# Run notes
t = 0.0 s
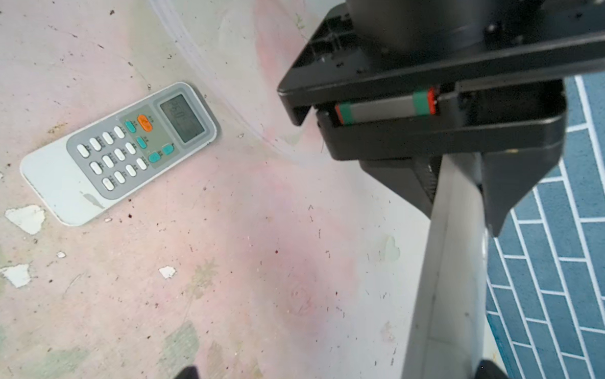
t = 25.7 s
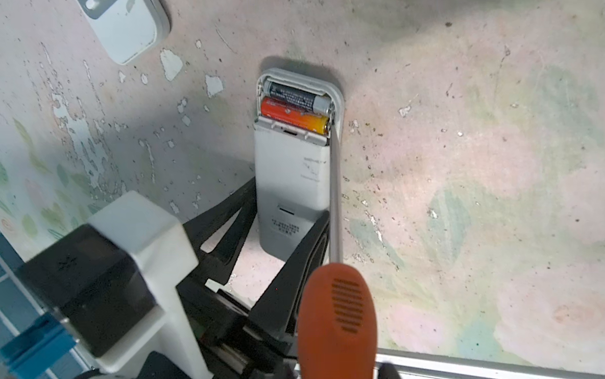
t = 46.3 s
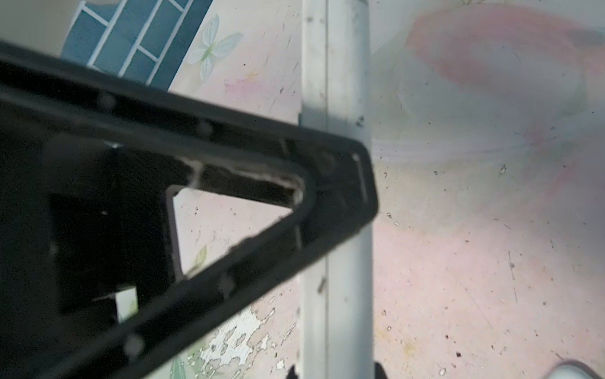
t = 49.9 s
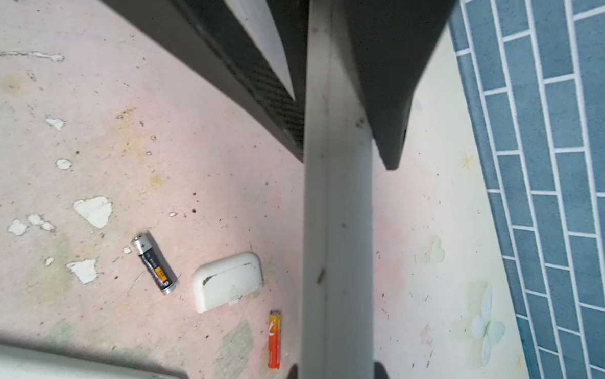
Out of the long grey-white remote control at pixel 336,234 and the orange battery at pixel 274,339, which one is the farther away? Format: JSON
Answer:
{"result": "orange battery"}
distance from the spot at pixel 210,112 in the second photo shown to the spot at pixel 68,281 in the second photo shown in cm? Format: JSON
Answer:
{"result_cm": 15.3}
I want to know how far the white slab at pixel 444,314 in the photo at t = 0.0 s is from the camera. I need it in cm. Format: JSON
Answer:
{"result_cm": 9.0}
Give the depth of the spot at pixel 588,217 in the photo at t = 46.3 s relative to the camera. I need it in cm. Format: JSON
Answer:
{"result_cm": 19.8}
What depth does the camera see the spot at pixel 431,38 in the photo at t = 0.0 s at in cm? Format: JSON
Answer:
{"result_cm": 8.6}
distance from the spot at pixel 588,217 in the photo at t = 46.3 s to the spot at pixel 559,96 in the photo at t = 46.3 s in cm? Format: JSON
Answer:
{"result_cm": 8.3}
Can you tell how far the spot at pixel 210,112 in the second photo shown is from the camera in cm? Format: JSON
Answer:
{"result_cm": 25.1}
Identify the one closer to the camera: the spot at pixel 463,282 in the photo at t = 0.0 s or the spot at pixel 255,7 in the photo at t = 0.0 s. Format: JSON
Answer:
{"result": "spot at pixel 463,282 in the photo at t = 0.0 s"}
